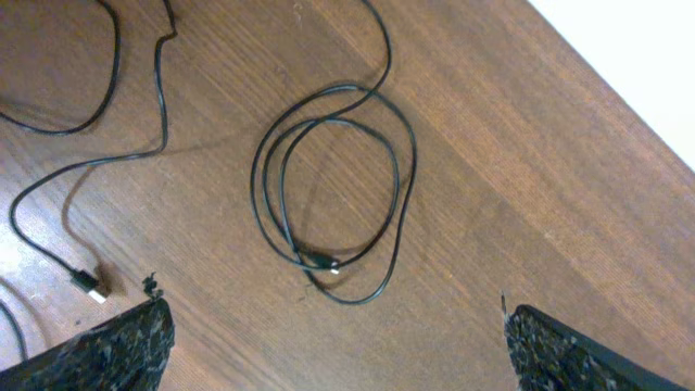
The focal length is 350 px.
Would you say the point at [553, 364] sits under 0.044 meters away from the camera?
nope

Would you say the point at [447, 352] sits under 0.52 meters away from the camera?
yep

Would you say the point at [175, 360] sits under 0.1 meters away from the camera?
nope

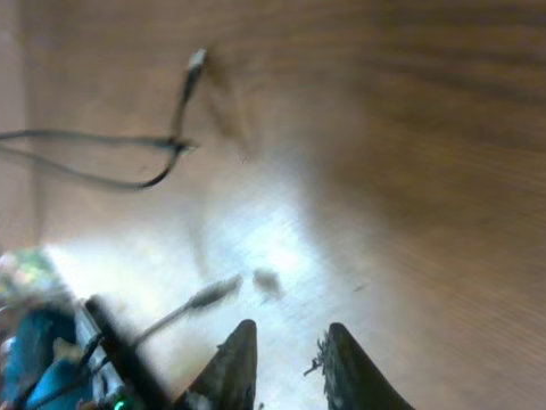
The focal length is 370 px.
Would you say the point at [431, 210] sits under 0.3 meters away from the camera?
yep

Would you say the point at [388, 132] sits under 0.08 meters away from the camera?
nope

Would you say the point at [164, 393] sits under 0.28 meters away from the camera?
nope

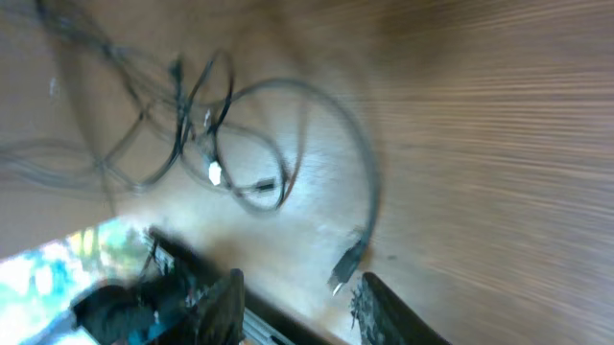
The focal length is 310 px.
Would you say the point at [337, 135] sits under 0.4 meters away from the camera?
yep

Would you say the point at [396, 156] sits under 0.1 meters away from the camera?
nope

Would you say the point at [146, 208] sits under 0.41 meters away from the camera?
nope

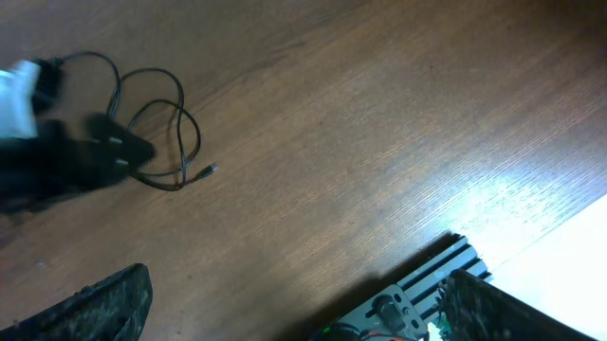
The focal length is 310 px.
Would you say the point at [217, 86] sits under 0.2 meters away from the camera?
nope

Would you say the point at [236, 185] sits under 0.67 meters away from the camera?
yep

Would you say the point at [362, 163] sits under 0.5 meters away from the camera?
yep

